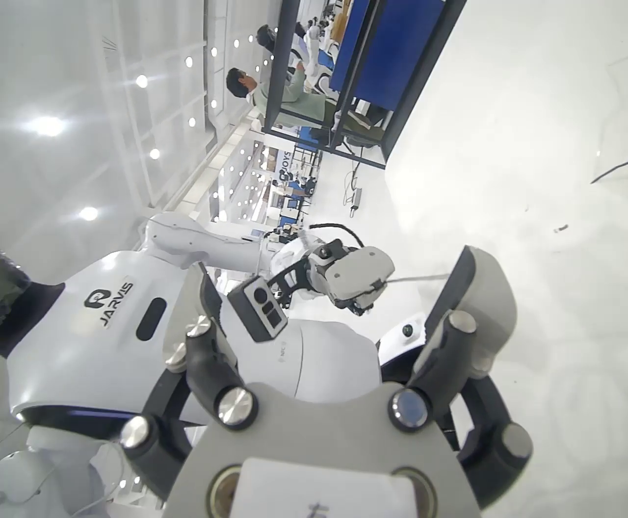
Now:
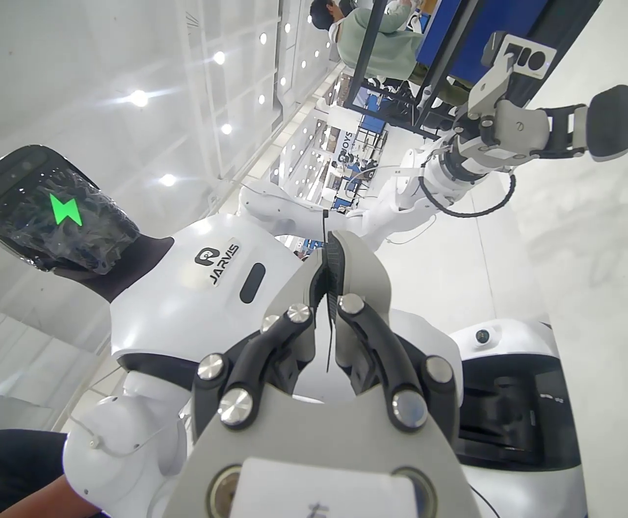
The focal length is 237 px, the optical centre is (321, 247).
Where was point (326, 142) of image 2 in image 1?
[265, 162]
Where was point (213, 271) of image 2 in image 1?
[103, 313]
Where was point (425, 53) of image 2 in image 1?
[336, 78]
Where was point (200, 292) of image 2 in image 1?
[91, 336]
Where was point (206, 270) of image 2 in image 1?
[96, 312]
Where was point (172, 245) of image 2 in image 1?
[63, 291]
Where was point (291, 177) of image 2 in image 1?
[232, 199]
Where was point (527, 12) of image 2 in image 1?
[415, 42]
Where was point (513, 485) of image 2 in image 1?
hidden
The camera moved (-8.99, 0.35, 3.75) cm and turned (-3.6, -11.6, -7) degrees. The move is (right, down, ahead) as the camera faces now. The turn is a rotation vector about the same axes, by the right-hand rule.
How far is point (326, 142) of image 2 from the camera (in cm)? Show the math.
Same point in image 1: (265, 162)
Lens distortion: small
Corrected for the turn = (265, 162) rotated by (3.6, 11.6, 7) degrees = (325, 144)
Parallax in y = 144 - 142 = 2 px, too small to triangulate
Estimated depth ≈ 650.9 cm
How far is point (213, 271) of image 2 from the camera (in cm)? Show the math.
Same point in image 1: (103, 313)
Lens distortion: too large to triangulate
Estimated depth ≈ 32.2 cm
